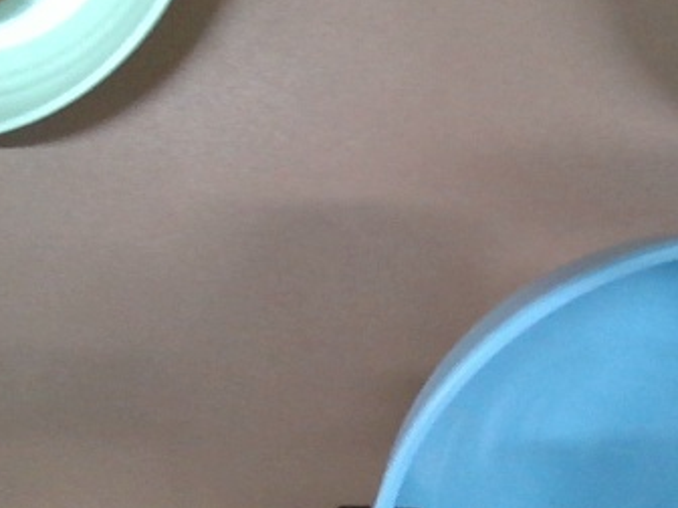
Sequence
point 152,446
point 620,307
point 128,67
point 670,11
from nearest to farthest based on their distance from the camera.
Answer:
point 620,307
point 670,11
point 128,67
point 152,446

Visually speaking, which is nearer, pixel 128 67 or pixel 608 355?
pixel 608 355

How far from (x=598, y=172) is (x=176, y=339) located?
16.4 centimetres

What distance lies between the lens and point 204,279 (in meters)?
0.29

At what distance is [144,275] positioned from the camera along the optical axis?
292mm

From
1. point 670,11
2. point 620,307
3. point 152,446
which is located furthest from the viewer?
point 152,446

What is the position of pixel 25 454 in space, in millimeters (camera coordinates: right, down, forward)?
(-119, 77, 310)

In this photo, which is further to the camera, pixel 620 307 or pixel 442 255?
pixel 442 255

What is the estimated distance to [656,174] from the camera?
265 millimetres

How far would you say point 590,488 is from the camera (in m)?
0.18

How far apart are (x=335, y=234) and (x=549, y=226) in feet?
0.25

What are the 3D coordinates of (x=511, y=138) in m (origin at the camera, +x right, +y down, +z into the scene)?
(0.060, -0.040, 0.269)

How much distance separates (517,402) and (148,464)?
179 millimetres

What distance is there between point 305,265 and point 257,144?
0.05 metres

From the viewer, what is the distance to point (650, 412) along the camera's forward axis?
6.84 inches

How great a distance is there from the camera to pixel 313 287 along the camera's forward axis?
286 millimetres

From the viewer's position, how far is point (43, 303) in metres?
0.30

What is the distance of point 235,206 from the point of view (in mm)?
284

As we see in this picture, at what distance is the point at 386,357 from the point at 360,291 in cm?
2.7

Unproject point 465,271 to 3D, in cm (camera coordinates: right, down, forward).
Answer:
(4.6, 0.6, 27.8)

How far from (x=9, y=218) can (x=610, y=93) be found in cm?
21.7

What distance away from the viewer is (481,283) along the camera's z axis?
0.913ft

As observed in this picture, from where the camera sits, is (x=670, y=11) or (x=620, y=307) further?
(x=670, y=11)
